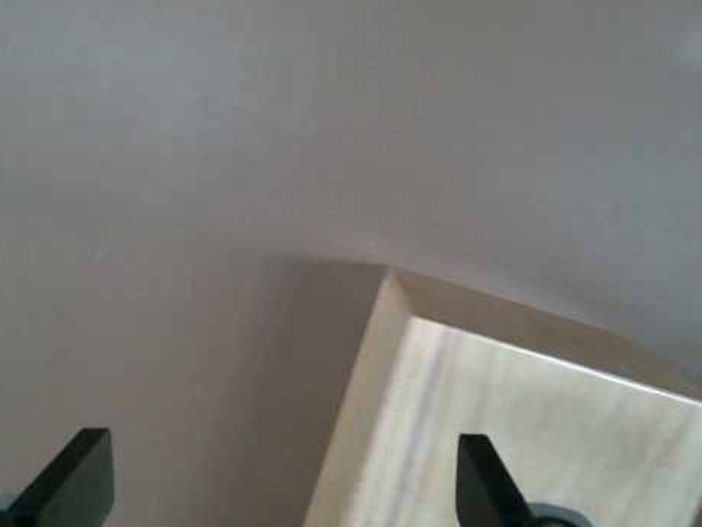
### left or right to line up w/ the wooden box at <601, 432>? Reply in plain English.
Relative to the end effector, the wooden box at <601, 432> falls on the right.

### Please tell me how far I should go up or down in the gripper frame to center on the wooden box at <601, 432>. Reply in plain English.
The up/down move of the end effector in its own frame that lines it up with the wooden box at <601, 432> is 0.103 metres down.

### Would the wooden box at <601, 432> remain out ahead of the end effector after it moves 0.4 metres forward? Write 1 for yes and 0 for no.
0

